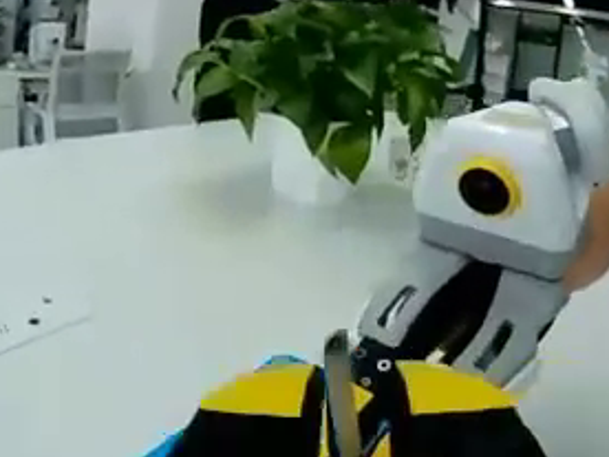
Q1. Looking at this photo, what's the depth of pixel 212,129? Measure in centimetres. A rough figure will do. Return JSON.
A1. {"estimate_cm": 117}

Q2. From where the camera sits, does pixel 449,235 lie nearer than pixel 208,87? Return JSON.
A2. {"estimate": true}

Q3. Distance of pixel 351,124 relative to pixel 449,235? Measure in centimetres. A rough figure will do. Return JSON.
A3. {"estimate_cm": 41}

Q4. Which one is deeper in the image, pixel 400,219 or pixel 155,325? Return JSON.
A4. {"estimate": "pixel 400,219"}

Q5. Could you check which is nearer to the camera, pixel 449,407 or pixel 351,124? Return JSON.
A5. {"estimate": "pixel 449,407"}

